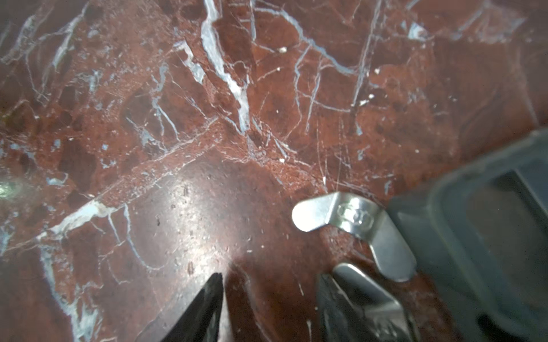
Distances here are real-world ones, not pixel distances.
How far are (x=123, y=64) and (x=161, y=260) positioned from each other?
13.1 cm

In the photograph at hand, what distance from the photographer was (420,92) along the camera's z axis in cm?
10.8

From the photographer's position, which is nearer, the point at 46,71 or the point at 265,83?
the point at 265,83

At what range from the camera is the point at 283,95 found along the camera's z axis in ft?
0.39

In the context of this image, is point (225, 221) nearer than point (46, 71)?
Yes

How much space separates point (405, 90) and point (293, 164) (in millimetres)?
75

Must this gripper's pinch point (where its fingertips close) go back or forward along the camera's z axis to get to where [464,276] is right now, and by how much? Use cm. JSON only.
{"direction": "back", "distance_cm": 3.9}

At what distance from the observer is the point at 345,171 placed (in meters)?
0.11

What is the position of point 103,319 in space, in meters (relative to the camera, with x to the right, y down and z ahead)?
(-0.092, 0.078, 0.108)

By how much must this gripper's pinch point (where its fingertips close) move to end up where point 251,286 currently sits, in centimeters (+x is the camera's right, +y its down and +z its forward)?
(-0.7, 0.6, 0.7)

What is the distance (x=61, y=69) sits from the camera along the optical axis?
0.477ft

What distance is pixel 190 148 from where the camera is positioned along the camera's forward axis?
120 mm

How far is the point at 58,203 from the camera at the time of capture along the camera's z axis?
4.93 inches

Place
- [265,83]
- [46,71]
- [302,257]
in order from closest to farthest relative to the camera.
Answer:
[302,257] → [265,83] → [46,71]

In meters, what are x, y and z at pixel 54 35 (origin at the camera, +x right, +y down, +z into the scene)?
(-0.168, -0.102, 0.153)

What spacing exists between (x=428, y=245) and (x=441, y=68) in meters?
0.10

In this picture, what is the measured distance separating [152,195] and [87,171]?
0.05 metres

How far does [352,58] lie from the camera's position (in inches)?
4.61

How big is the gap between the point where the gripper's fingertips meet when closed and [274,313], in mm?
17

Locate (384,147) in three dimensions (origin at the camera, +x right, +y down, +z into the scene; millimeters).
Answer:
(64, -13, 106)

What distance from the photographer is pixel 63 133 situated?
0.441 feet

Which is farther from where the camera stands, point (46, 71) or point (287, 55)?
point (46, 71)

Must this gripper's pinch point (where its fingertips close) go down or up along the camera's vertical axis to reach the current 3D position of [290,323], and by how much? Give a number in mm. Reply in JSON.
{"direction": "down", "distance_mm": 20}

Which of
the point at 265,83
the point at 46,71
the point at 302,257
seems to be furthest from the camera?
the point at 46,71

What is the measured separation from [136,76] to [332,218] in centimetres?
15.4

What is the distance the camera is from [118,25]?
0.478 feet

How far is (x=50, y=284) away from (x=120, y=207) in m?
0.06
